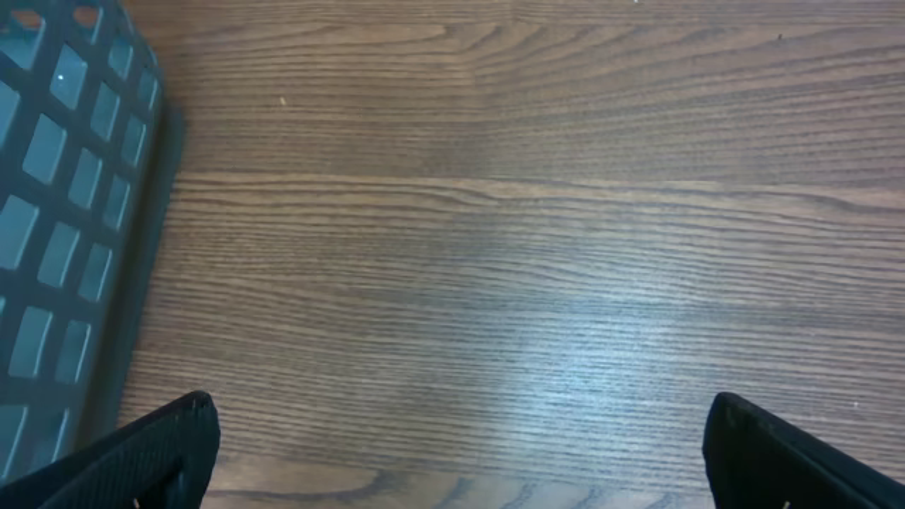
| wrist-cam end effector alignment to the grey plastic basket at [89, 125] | left: 16.2 cm, up: 3.6 cm |
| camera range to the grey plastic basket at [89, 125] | 20.2 cm |
